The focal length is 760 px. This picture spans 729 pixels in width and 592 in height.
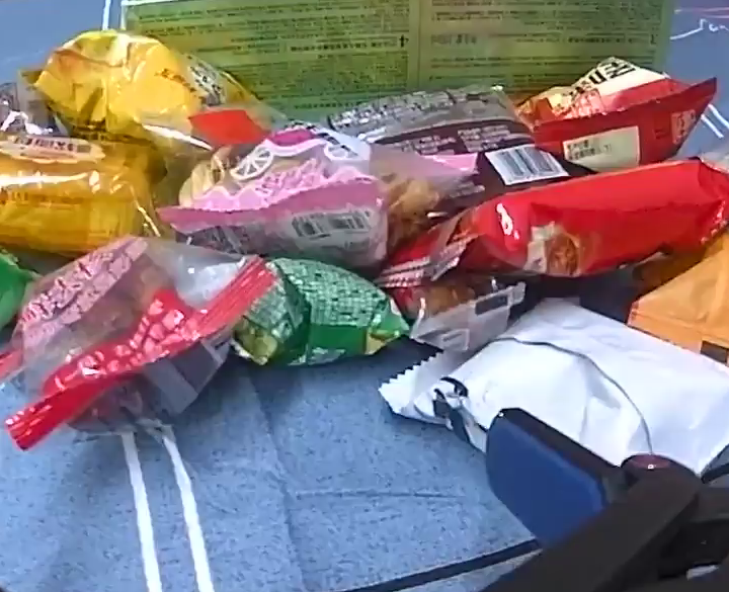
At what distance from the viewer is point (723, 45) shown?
1.445ft

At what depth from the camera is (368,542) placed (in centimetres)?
18.9

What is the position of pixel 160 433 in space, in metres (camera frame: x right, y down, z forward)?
(-0.058, 0.041, 0.212)

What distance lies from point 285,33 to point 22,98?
118 mm

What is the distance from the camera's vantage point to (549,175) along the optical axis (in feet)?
0.919

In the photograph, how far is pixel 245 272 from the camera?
0.189 meters

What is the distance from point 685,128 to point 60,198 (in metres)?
0.247

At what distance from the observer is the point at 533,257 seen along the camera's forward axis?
190mm

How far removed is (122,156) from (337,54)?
4.76 inches

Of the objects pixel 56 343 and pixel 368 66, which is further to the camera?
pixel 368 66

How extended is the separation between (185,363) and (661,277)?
0.139 m

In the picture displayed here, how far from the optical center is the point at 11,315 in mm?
221

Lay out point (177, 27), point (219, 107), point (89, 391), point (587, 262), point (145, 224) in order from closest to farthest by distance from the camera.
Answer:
1. point (89, 391)
2. point (587, 262)
3. point (145, 224)
4. point (219, 107)
5. point (177, 27)

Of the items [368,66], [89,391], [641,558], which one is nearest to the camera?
[641,558]

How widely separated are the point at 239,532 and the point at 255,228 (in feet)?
0.284

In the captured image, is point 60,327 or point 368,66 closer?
point 60,327

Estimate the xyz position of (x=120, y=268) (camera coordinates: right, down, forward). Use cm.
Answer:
(-6.7, -0.7, 20.2)

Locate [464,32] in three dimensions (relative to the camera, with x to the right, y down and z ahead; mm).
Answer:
(48, -119, 330)

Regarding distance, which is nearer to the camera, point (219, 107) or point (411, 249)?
point (411, 249)

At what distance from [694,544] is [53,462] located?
174 mm

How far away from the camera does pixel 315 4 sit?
311 mm

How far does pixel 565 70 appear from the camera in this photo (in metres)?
0.351

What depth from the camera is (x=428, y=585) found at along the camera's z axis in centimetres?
18.0
